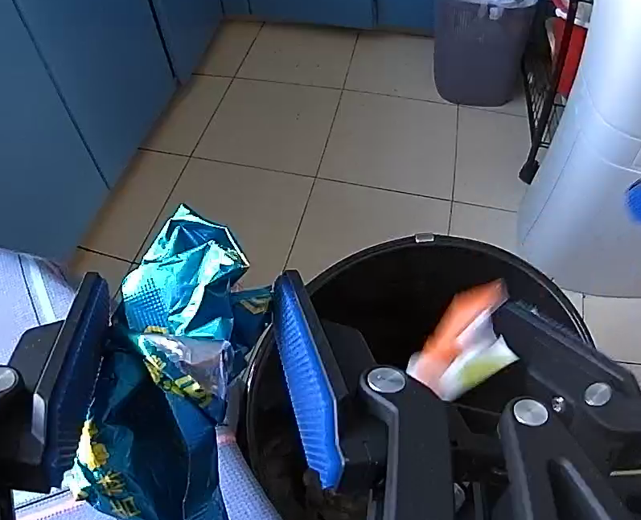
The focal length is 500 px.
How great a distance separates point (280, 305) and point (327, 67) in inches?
48.95

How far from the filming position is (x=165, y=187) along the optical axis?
3.410 ft

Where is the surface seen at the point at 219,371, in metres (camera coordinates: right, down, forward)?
(-0.020, 0.024, 0.101)

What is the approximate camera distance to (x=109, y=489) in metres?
0.09

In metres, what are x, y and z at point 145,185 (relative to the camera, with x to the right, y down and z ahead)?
(-0.384, -0.163, 1.042)

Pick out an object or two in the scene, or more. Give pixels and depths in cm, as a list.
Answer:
- teal wrapper [169, 403]: 9.7 cm

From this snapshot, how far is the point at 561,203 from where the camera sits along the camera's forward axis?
30.17 inches

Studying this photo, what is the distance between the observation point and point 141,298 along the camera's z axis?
0.11m

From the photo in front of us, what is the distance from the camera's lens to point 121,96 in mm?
933

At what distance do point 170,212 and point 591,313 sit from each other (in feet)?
2.90

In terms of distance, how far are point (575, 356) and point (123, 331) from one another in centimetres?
11.1

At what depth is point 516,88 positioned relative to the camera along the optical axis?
1.17 m

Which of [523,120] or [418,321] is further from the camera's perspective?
[523,120]

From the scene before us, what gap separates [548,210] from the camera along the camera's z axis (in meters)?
0.81

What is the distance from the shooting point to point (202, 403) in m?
0.10

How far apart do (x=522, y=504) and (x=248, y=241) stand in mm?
924

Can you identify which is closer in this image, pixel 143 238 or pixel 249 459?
pixel 249 459

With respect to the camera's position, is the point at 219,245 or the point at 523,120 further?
the point at 523,120
